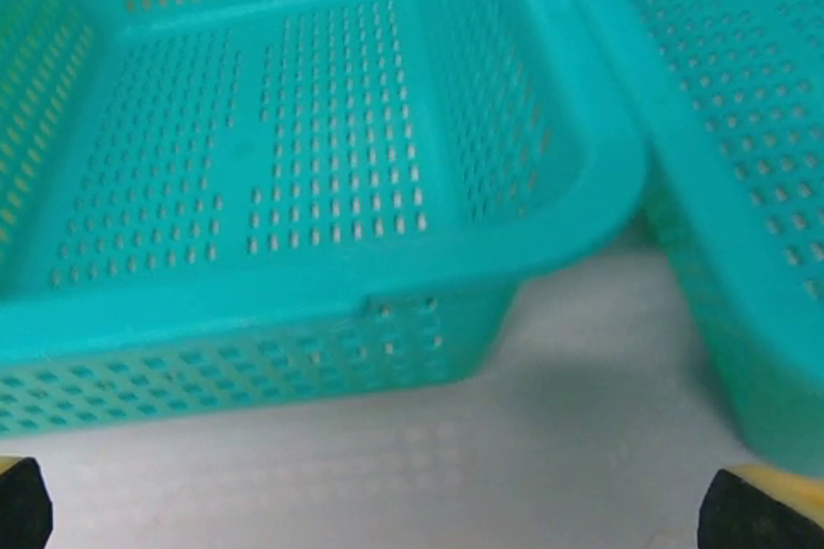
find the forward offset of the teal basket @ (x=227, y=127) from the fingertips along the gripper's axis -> 26.4 centimeters forward.
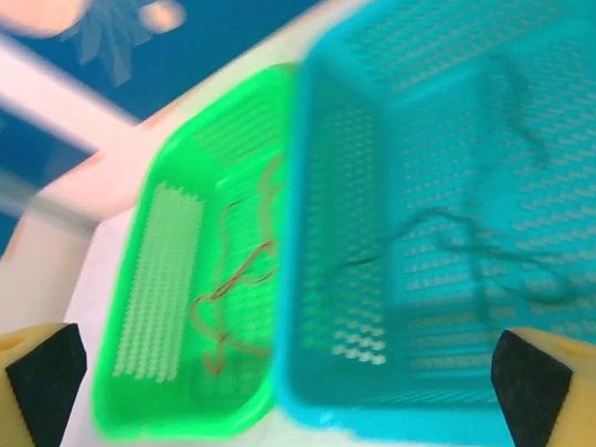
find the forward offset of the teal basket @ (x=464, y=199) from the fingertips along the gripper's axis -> 24.9 centimeters forward.
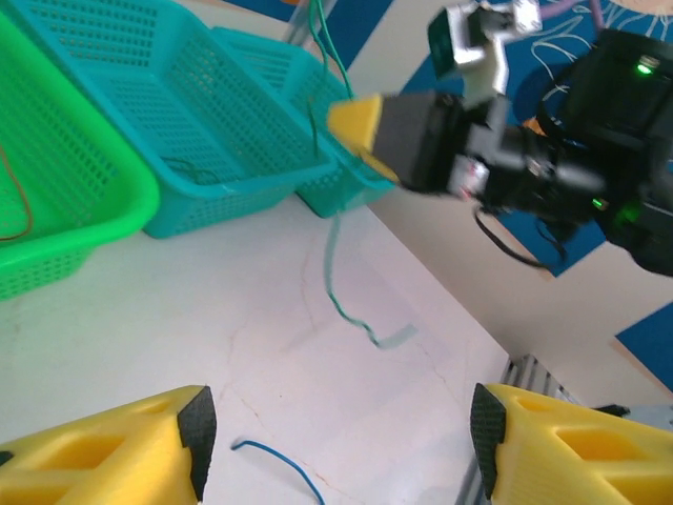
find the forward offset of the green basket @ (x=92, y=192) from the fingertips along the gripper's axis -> 25.6 centimeters forward.
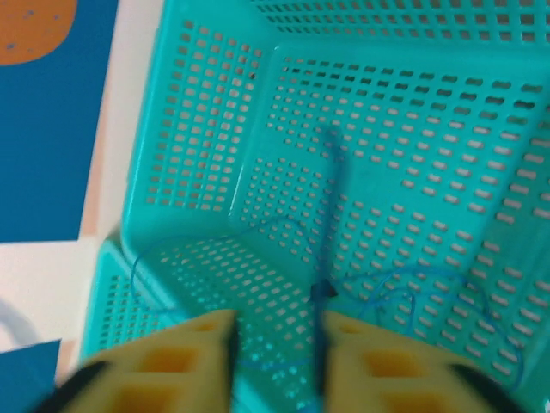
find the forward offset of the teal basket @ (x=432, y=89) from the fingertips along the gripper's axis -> 16.7 centimeters forward.
